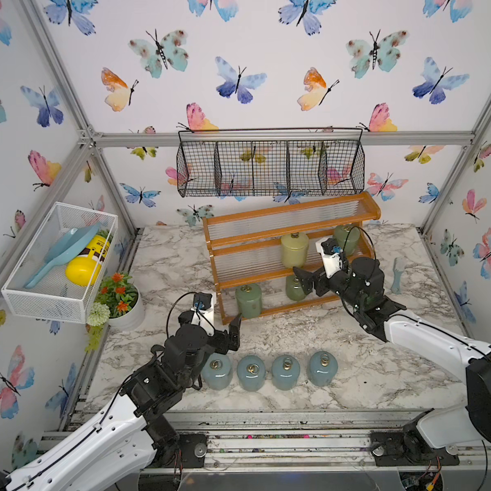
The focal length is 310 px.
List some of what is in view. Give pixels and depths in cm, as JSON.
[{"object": "potted orange flower plant", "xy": [118, 302], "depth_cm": 86.8}, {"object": "aluminium base rail", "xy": [278, 439], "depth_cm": 77.7}, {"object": "green canister", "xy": [249, 296], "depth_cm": 92.2}]
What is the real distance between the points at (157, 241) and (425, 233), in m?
1.075
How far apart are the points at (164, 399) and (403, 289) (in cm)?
84.8
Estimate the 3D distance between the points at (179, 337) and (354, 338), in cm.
59.5
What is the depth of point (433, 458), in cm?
68.7
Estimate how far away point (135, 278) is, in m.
1.097
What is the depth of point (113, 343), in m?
0.936
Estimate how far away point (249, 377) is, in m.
0.794
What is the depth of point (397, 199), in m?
1.165
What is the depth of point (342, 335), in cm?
95.4
